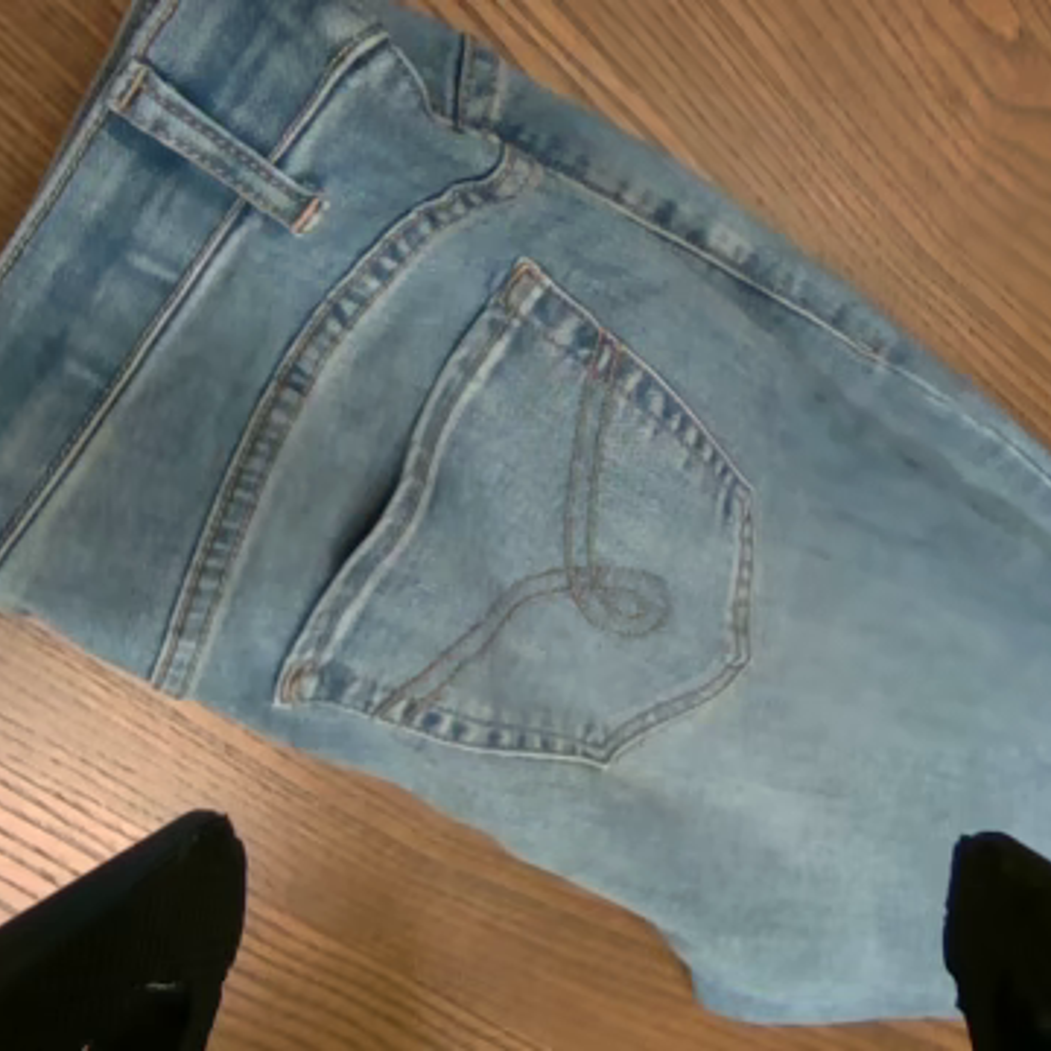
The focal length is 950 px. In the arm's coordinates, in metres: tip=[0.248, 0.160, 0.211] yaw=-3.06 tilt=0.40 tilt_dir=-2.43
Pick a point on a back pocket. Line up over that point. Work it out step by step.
Back pocket: at (538, 556)
Going straight down, the gripper lands at: (382, 496)
Offset right in the image ≈ 0.046 m
Offset up in the image ≈ -0.021 m
Image right, in the arm's axes = (cos(yaw), sin(yaw)) = (cos(-3.06), sin(-3.06)) = (-0.997, -0.082)
Image up, in the arm's axes = (-sin(yaw), cos(yaw)) = (0.082, -0.997)
Move = offset right * image right + offset up * image up = 0.046 * (-0.997, -0.082) + (-0.021) * (0.082, -0.997) = (-0.048, 0.017) m
Target = tip + move = (0.248, 0.160) + (-0.048, 0.017) = (0.200, 0.177) m
Length of the move = sqrt((-0.048)^2 + 0.017^2) = 0.051 m
Lined up already (within 0.02 m)? 0.051 >= 0.02, so no
